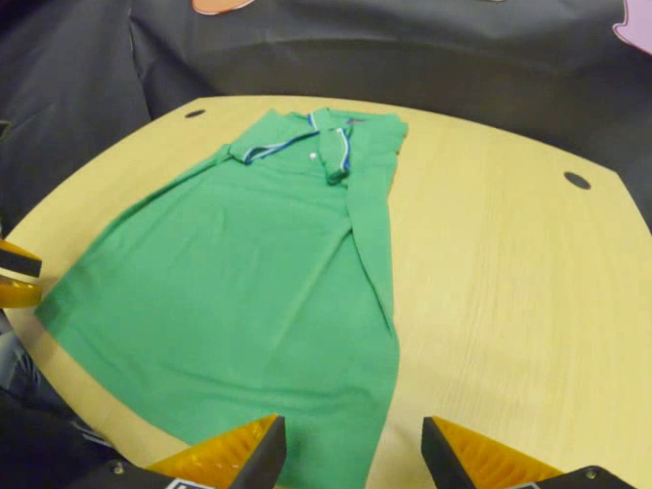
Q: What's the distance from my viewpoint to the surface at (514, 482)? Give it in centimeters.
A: Around 5.9 centimeters.
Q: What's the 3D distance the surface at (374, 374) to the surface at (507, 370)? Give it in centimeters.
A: Around 10.9 centimeters.
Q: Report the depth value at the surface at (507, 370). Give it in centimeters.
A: Around 19.8 centimeters.
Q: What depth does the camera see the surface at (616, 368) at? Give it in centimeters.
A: Around 17.5 centimeters.
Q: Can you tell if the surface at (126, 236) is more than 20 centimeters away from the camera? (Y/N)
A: Y.
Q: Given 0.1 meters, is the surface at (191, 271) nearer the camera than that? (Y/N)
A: N.
